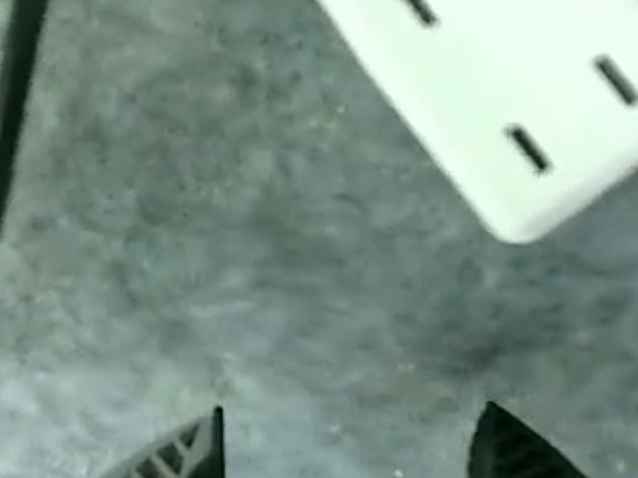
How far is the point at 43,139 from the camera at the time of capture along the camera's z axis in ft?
0.37

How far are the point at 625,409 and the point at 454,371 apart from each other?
0.082 feet

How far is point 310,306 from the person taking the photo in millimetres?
120

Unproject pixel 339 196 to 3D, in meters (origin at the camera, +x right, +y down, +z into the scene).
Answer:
(0.003, -0.006, 0.115)

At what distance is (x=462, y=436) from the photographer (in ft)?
0.41

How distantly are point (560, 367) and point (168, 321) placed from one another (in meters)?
0.06

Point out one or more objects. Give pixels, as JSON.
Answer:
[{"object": "black cable", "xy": [0, 121]}, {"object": "white outlet block", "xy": [498, 25]}]

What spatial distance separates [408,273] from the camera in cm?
11.8

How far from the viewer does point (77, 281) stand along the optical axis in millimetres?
119

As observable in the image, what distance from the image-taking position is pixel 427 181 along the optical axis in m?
0.11

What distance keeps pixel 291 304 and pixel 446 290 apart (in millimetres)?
21

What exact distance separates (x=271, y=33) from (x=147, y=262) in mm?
35

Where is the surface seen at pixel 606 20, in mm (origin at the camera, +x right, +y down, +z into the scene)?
(29, -22, 92)

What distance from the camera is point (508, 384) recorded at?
12.3 centimetres

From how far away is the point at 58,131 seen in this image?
0.370 ft
